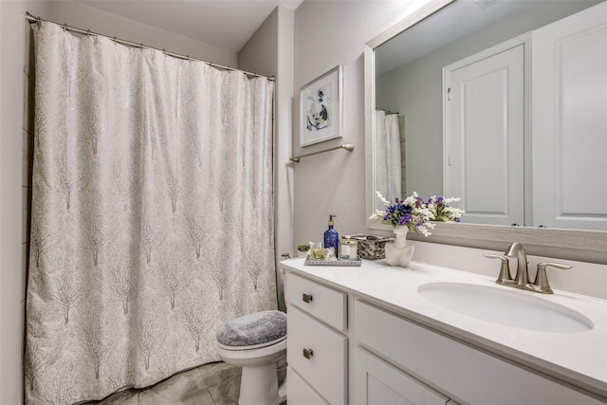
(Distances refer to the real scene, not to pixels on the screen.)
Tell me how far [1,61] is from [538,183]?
200cm

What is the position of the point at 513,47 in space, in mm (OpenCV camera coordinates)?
(716, -527, 935)

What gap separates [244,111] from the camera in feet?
6.61

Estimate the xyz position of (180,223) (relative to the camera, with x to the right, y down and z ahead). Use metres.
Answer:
(-0.80, 0.14, 1.79)

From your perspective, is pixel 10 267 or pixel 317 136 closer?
pixel 10 267

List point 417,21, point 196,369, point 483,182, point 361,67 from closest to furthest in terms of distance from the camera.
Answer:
point 483,182, point 417,21, point 361,67, point 196,369

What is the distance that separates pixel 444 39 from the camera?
1.15m

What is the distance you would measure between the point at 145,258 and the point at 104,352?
551 mm

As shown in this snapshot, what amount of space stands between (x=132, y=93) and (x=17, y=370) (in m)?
1.54

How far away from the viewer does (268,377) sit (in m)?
1.47

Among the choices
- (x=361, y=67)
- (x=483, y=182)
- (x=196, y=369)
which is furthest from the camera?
(x=196, y=369)

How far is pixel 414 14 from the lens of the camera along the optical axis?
4.05 feet

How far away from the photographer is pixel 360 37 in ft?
5.03

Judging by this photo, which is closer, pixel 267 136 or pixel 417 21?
pixel 417 21

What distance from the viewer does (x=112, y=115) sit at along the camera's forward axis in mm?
1611

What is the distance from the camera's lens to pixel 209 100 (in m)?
1.89

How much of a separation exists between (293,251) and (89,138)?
4.90 ft

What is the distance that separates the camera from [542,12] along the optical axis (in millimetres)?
879

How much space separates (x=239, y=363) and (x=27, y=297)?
114cm

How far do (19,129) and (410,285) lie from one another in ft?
6.05

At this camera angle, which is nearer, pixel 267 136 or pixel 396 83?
pixel 396 83

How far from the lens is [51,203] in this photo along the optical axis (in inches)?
56.4

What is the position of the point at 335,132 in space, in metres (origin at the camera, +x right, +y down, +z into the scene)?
(0.19, -0.43, 1.68)
